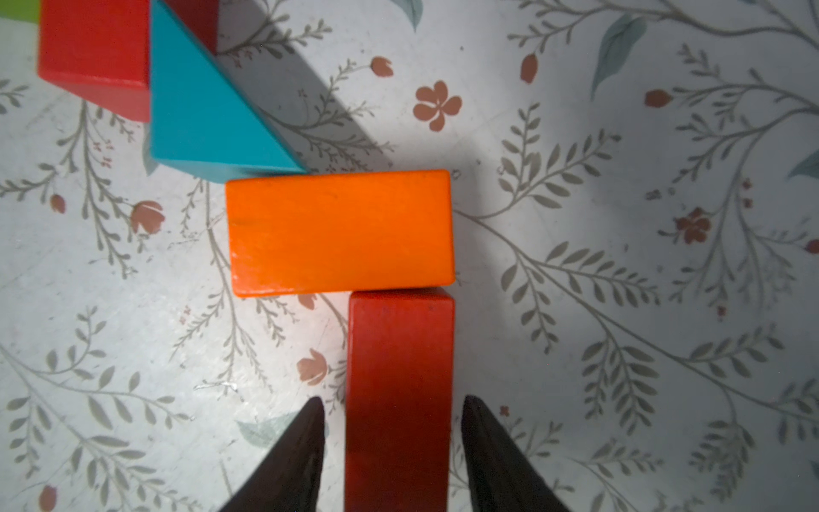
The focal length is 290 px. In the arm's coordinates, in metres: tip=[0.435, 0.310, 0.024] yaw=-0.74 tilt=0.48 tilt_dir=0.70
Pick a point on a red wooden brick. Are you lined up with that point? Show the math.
Red wooden brick: pixel (95, 38)
Going straight down, the gripper lands at: (398, 415)
Offset right in the picture ≈ -0.080 m
Offset up in the picture ≈ 0.101 m
Picture right, in the arm's axes = (cos(yaw), sin(yaw)) = (cos(-0.74), sin(-0.74)) = (0.738, -0.674)
Picture up, in the arm's axes = (-sin(yaw), cos(yaw)) = (0.674, 0.738)
Move = offset right × picture right + offset up × picture up = -0.080 × (0.738, -0.674) + 0.101 × (0.674, 0.738) = (0.009, 0.128) m
New position = tip + move = (0.435, 0.310) + (0.009, 0.128) = (0.444, 0.438) m
Length of the move = √(0.009² + 0.128²) = 0.128 m
Lined up (within 0.02 m)? 0.128 ≥ 0.02, so no
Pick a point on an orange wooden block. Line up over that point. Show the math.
Orange wooden block: pixel (334, 231)
Going straight down, the gripper lands at: (398, 415)
Offset right in the picture ≈ -0.019 m
Offset up in the picture ≈ 0.055 m
Picture right, in the arm's axes = (cos(yaw), sin(yaw)) = (cos(-0.74), sin(-0.74)) = (0.738, -0.674)
Picture up, in the arm's axes = (-sin(yaw), cos(yaw)) = (0.674, 0.738)
Move = offset right × picture right + offset up × picture up = -0.019 × (0.738, -0.674) + 0.055 × (0.674, 0.738) = (0.023, 0.053) m
New position = tip + move = (0.435, 0.310) + (0.023, 0.053) = (0.458, 0.363) m
Length of the move = √(0.023² + 0.053²) = 0.058 m
Lined up already (within 0.02 m)? 0.058 ≥ 0.02, so no
